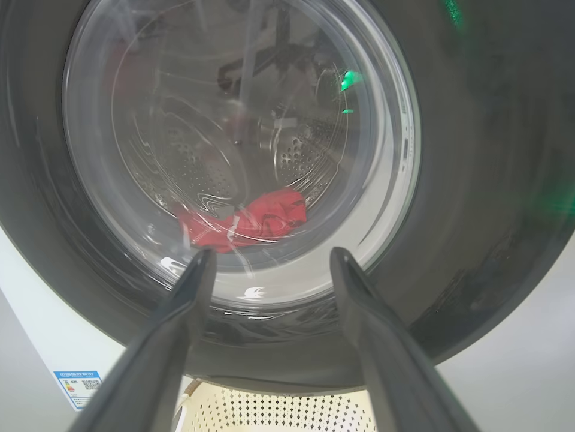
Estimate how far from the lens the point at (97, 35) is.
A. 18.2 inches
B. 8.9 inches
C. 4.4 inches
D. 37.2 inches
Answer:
B. 8.9 inches
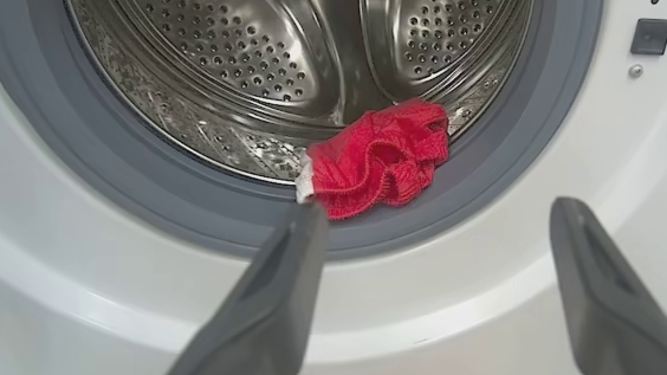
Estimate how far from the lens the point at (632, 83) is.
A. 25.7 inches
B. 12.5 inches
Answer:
B. 12.5 inches
